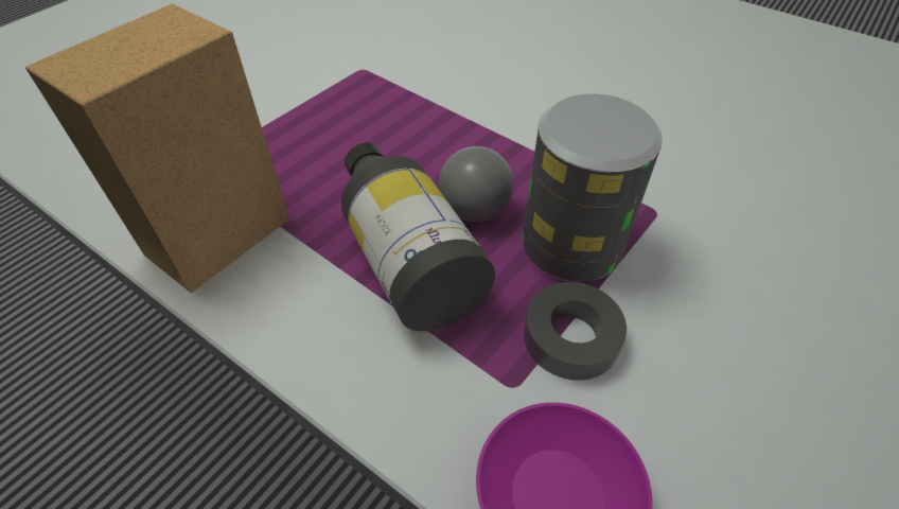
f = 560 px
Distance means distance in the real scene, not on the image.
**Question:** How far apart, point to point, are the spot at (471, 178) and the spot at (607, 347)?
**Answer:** about 14.7 cm

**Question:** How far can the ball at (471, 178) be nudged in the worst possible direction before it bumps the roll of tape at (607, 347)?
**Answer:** about 7.2 cm

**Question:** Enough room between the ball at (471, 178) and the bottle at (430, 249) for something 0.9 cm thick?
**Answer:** no

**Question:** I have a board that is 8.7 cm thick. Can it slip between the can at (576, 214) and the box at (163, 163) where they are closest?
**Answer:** yes

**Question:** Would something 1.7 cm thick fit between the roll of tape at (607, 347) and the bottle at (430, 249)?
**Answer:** yes

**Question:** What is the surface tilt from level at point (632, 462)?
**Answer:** about 53 degrees

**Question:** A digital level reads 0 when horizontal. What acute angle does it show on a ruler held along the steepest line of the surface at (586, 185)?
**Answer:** about 90 degrees

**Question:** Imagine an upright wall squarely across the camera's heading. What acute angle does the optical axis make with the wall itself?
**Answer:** about 41 degrees

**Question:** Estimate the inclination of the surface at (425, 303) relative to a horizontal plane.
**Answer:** about 90 degrees

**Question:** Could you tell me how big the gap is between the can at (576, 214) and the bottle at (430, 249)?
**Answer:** about 4.3 cm

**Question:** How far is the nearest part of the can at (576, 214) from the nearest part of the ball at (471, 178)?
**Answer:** about 1.5 cm

